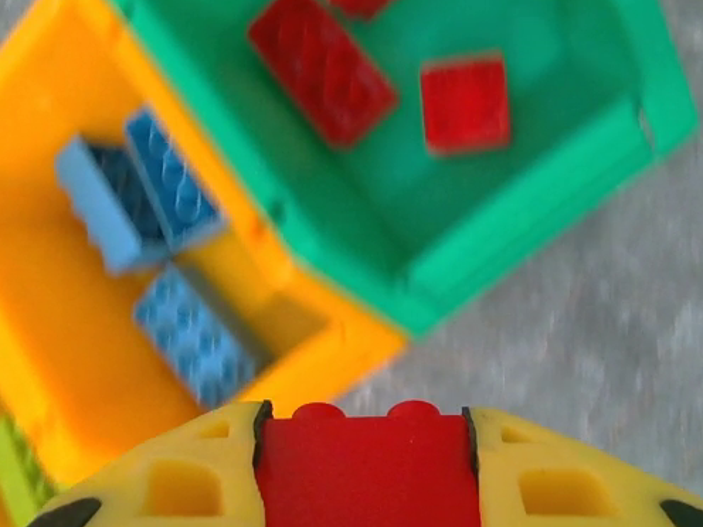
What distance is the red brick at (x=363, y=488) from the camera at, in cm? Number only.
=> 6.7
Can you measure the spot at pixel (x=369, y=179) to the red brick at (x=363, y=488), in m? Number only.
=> 0.182
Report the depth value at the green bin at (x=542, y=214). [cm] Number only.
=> 18.1
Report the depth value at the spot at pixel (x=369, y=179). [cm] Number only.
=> 23.8
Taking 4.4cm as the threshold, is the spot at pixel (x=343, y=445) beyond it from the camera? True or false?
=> True
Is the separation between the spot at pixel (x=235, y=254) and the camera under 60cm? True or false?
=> True
